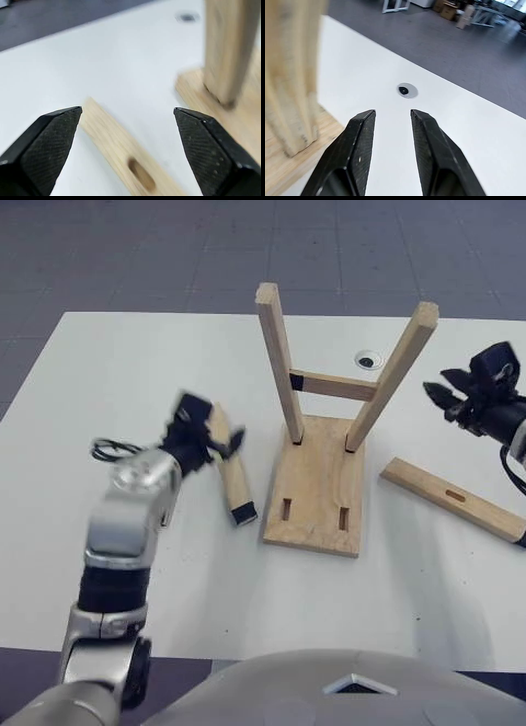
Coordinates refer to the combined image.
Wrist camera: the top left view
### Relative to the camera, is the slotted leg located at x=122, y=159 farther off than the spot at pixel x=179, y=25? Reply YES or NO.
NO

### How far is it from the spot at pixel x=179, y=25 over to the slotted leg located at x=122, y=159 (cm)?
about 39.4 cm

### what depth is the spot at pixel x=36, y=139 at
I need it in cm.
about 5.4 cm

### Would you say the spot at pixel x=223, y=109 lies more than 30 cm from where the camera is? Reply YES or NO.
NO

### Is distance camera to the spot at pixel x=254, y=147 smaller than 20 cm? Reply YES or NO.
YES

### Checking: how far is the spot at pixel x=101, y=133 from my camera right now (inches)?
about 6.6 in

